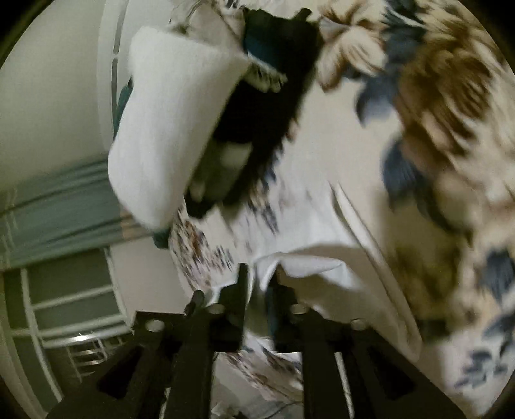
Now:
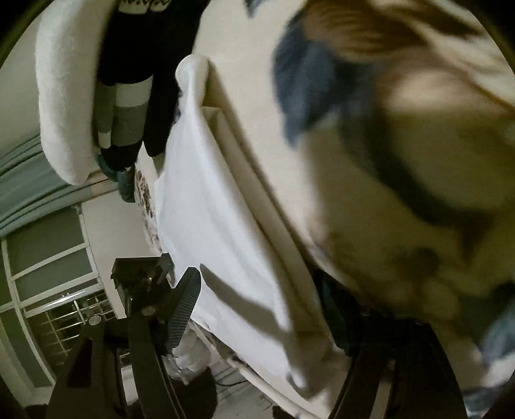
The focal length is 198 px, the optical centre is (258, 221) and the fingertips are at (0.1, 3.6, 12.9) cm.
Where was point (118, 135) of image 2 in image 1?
[211, 187]
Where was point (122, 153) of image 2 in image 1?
[204, 205]
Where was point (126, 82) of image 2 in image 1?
[234, 141]
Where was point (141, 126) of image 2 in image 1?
[234, 180]
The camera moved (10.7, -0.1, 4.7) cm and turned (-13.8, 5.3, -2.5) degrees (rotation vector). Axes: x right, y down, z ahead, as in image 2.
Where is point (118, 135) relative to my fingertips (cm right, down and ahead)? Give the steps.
Match in image 1: (211, 187)
Lens distortion: too large to triangulate
Estimated depth ≈ 18.8 cm
Right of the camera ≈ -17.8 cm
Down from the camera ≈ -10.9 cm
From the fingertips = (right, down, depth) − fingertips = (-17.8, -10.9, 18.8) − (0.1, 3.6, 12.9) = (-17.9, -14.5, 5.9) cm
Between the fingers? no
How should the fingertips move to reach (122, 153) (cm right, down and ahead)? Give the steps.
Match in image 1: (204, 205)
Lens distortion: too large to triangulate
Estimated depth ≈ 21.8 cm
Right of the camera ≈ -19.2 cm
Down from the camera ≈ -9.6 cm
From the fingertips = (right, down, depth) − fingertips = (-19.2, -9.6, 21.8) − (0.1, 3.6, 12.9) = (-19.3, -13.2, 8.9) cm
Between the fingers? no
